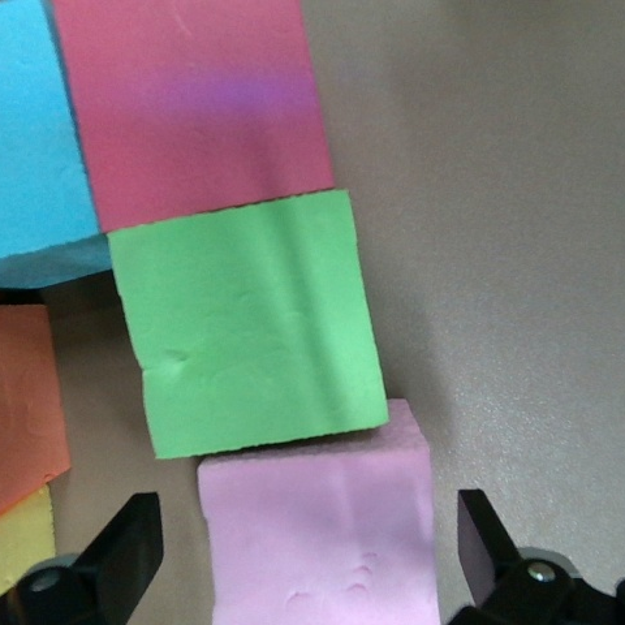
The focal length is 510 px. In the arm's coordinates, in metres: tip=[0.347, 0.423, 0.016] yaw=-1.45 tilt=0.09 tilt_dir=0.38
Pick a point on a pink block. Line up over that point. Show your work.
Pink block: pixel (315, 534)
Going straight down, the gripper lands at: (311, 497)
Error right in the picture: about 0.005 m
Error up in the picture: about 0.006 m, after correcting for the viewing angle (in raw pixels, the point is below the landing spot)
Picture right, in the arm's axes = (cos(yaw), sin(yaw)) = (cos(-1.45), sin(-1.45)) = (0.121, -0.993)
Picture up, in the arm's axes = (-sin(yaw), cos(yaw)) = (0.993, 0.121)
Move = error right * picture right + error up * picture up = 0.005 * (0.121, -0.993) + 0.006 * (0.993, 0.121) = (0.007, -0.004) m
Target = tip + move = (0.347, 0.423) + (0.007, -0.004) = (0.354, 0.419) m
Length of the move = sqrt(0.007^2 + (-0.004)^2) = 0.008 m
Lined up before moving (within 0.02 m)? 0.008 < 0.02, so yes
